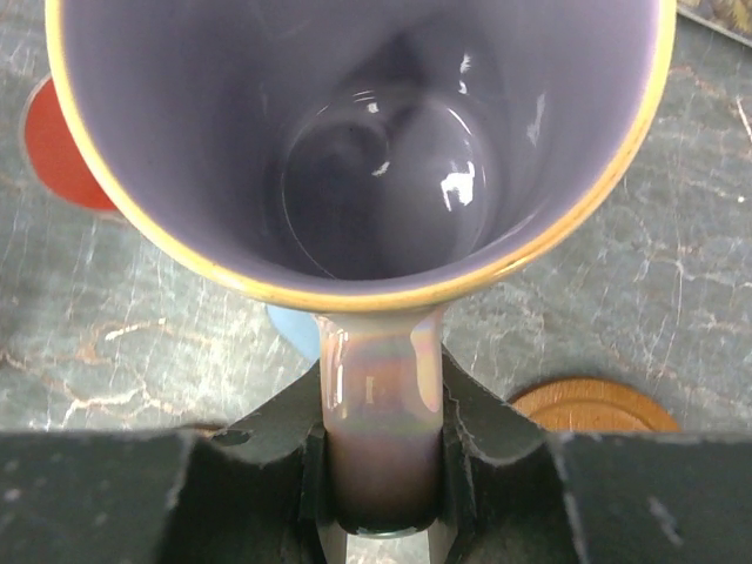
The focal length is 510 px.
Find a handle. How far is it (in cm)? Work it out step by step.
Location: (382, 361)
Opposite edges: (326, 427), (442, 420)
Size in the image = √((442 - 326)² + (427 - 420)²) = 116 px
Actual size ≈ 1.9 cm
Distance from the camera = focal length × actual size / size in the image = 510 × 1.9 / 116 = 8.4 cm
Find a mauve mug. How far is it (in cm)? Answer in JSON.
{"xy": [355, 149], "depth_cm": 16.2}
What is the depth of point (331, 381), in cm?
8.5
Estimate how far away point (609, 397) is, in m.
0.24
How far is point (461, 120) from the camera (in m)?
0.16
